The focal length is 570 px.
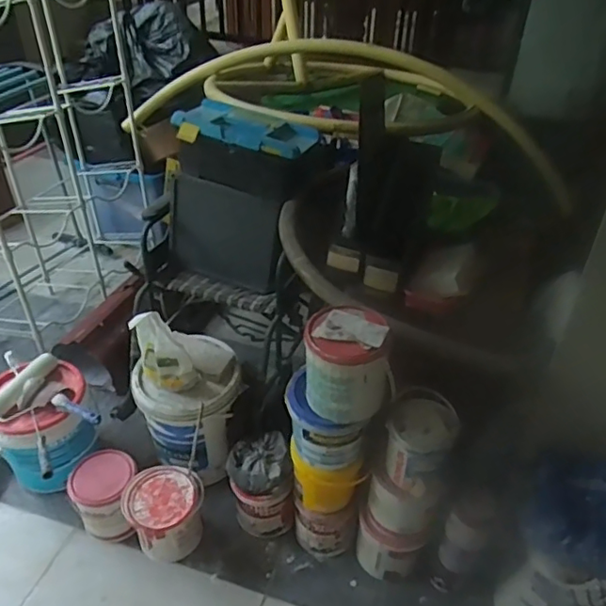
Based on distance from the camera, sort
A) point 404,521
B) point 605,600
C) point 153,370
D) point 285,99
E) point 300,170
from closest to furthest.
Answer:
1. point 605,600
2. point 404,521
3. point 153,370
4. point 300,170
5. point 285,99

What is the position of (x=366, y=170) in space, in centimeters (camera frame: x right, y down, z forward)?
(15.4, -32.1, 139.3)

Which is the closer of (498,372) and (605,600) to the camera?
(605,600)

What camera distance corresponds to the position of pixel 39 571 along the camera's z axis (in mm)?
1582

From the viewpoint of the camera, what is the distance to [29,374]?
67.31 inches

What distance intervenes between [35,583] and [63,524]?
0.554 feet

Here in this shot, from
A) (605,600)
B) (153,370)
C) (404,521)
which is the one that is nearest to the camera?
(605,600)

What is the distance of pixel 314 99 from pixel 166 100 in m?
0.655

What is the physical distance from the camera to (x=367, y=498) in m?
1.468

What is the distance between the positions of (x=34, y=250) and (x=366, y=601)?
1.887 metres

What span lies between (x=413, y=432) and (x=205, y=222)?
0.944m

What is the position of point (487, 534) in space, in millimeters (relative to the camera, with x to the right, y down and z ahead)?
(499, 624, 1549)

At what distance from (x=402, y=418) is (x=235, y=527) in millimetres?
675

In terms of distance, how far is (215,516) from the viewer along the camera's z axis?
1.653 metres

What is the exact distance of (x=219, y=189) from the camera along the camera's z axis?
1.720 m

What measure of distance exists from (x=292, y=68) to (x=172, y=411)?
158.3cm

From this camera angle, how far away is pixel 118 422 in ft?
6.122

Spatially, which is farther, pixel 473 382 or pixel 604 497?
pixel 473 382

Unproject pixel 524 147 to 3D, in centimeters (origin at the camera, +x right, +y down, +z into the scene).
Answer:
(73.0, -51.3, 189.0)

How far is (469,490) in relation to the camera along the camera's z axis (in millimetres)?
1567

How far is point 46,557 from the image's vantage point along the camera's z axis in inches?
63.47

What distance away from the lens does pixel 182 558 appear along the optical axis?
61.65 inches
